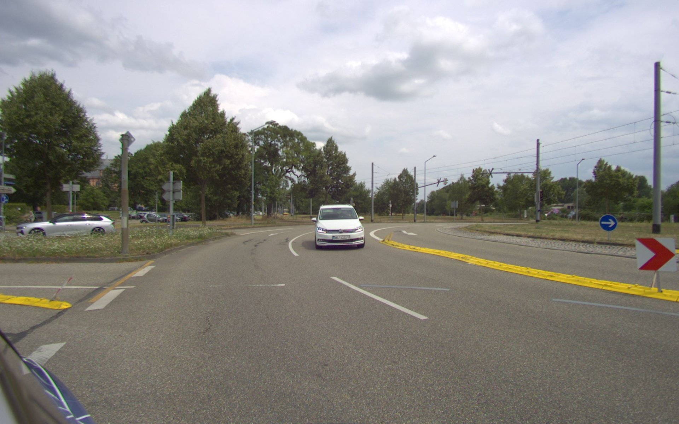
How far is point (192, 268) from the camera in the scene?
32.7ft

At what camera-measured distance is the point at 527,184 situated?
6278cm

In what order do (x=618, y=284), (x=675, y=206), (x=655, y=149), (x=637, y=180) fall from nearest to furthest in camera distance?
(x=618, y=284) → (x=655, y=149) → (x=637, y=180) → (x=675, y=206)

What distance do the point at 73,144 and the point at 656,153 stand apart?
37903mm

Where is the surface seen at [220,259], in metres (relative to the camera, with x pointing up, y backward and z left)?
(-1.57, -11.56, 3.71)

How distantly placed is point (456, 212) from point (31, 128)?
215 feet

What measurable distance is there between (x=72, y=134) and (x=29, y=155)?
3182 millimetres

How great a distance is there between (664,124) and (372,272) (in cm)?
1991

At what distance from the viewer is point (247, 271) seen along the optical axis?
29.9ft

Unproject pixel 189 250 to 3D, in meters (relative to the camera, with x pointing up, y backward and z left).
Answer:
(-1.70, -15.46, 6.33)

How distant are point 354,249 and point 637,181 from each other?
205 ft

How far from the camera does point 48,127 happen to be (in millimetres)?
25063

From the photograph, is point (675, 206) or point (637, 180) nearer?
point (637, 180)

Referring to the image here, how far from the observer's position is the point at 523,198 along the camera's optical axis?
203ft

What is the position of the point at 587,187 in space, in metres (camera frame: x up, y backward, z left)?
(3.68, -58.36, -41.97)

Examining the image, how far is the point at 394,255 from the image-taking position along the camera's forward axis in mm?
11917

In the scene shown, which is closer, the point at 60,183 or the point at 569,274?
the point at 569,274

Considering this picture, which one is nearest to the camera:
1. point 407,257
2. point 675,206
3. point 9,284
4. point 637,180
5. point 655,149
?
point 9,284

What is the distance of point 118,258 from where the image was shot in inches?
440

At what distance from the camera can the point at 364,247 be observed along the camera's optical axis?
48.6ft

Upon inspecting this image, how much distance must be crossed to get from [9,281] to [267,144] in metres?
41.0

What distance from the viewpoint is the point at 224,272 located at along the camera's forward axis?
30.0 ft
